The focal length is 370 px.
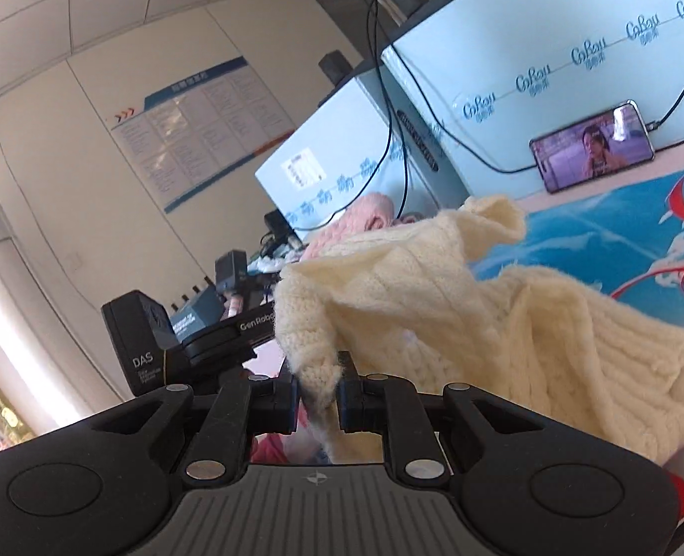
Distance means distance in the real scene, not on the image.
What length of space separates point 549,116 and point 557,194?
0.359 ft

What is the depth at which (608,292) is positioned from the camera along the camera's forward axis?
0.804 ft

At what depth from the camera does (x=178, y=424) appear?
74 mm

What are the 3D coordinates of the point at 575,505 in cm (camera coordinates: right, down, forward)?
(3.8, 3.6, 4.2)

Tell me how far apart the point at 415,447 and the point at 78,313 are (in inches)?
90.36

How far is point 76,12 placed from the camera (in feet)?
4.66

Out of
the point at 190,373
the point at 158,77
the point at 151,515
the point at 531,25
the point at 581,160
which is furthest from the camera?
the point at 158,77

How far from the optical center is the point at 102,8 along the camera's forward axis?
156.9cm

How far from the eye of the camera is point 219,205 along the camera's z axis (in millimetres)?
2345

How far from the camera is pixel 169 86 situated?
7.230ft

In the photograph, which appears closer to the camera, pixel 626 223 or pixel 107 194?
pixel 626 223

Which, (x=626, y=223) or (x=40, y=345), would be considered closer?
(x=626, y=223)

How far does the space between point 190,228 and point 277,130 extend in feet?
3.37

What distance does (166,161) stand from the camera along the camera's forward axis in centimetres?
216.5

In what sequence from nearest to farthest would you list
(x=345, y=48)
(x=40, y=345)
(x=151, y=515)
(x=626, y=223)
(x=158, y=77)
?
(x=151, y=515) → (x=626, y=223) → (x=40, y=345) → (x=158, y=77) → (x=345, y=48)

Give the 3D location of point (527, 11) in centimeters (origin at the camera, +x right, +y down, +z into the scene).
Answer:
(24.5, -33.6, 34.1)

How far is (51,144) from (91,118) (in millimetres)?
331

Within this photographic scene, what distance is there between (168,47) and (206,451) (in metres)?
3.06

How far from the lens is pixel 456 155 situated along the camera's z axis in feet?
1.75

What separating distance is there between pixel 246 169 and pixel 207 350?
243.2cm

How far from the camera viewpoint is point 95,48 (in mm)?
1878

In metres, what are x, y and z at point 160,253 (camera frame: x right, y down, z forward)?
(-1.107, -0.147, 2.095)
